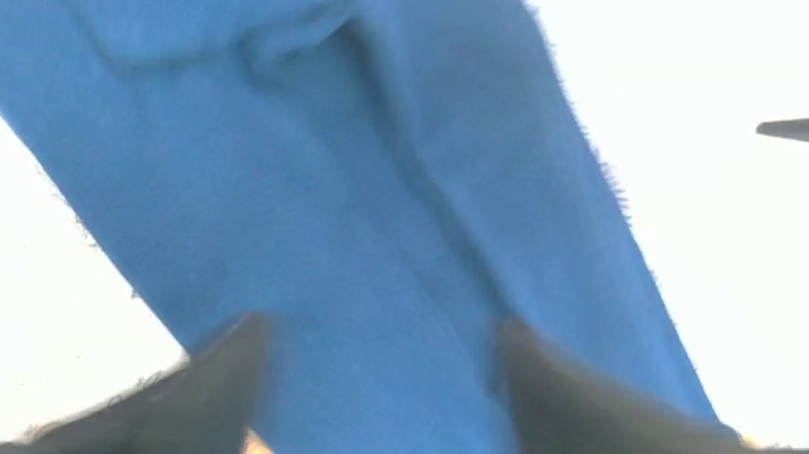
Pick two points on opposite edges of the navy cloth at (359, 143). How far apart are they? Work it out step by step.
Physical span ≈ 20.7 cm
Opposite edges: (155, 313), (523, 8)
Span in the image = √((523 - 155)² + (313 - 8)²) = 478 px
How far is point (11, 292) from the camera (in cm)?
19.5
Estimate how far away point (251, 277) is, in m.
0.222
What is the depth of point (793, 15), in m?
0.361
